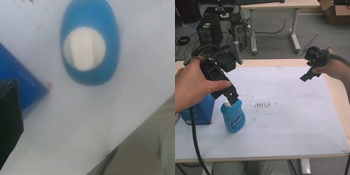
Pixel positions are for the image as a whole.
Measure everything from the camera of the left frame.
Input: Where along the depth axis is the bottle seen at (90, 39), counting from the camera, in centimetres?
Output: 17.8
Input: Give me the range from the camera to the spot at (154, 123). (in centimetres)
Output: 50.5
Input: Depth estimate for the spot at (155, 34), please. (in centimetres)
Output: 35.4
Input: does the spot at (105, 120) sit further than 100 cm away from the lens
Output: No
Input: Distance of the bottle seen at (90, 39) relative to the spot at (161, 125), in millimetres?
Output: 377
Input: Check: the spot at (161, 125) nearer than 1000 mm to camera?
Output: Yes
